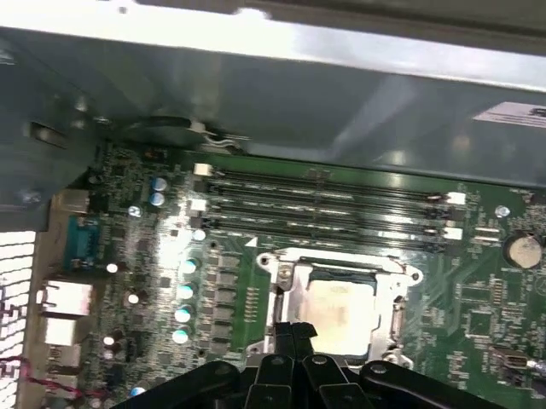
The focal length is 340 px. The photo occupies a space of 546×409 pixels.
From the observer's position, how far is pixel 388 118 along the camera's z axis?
0.120 metres

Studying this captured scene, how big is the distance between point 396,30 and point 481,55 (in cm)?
1.6

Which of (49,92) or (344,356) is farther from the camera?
(344,356)

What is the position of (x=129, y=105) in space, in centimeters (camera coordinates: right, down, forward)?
(-5.7, -4.2, 13.6)

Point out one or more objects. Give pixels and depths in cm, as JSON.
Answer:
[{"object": "shiny silver cpu cover", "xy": [337, 256], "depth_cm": 20.6}]

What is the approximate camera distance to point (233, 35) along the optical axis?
0.196 ft

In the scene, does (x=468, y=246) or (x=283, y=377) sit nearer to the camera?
(x=283, y=377)

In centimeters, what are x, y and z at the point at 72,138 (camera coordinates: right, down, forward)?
(-8.4, -2.9, 14.1)

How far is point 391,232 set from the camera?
0.681 feet

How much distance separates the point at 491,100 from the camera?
94 mm

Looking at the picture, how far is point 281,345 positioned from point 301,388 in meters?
0.023

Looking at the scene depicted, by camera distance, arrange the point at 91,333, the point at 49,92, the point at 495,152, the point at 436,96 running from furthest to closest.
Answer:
the point at 91,333 > the point at 495,152 > the point at 49,92 > the point at 436,96

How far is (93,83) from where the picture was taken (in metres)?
0.117

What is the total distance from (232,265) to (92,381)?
108mm

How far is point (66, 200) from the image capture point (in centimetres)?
18.0

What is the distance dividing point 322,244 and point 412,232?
5.6 centimetres

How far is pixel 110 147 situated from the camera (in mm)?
206

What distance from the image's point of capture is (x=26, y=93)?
0.363ft
